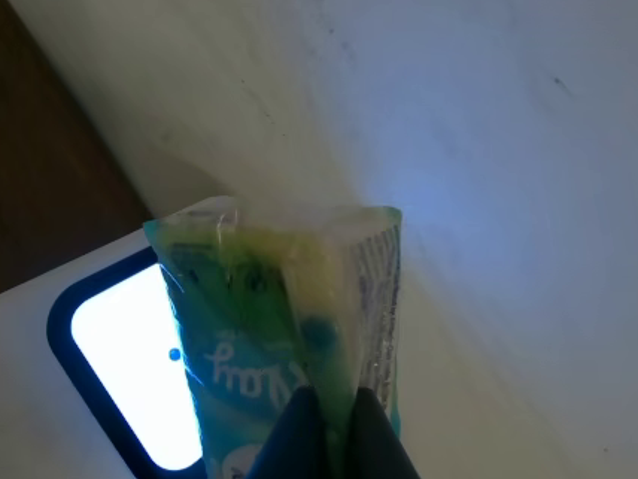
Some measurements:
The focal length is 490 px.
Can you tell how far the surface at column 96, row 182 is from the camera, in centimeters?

That's 25.8 cm.

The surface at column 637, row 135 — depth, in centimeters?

Approximately 16.6 cm.

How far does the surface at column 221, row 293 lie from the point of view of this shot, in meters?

The camera is 0.100 m from the surface at column 221, row 293.

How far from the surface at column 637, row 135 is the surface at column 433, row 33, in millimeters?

About 83 mm apart.

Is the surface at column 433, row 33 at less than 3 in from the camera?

nope

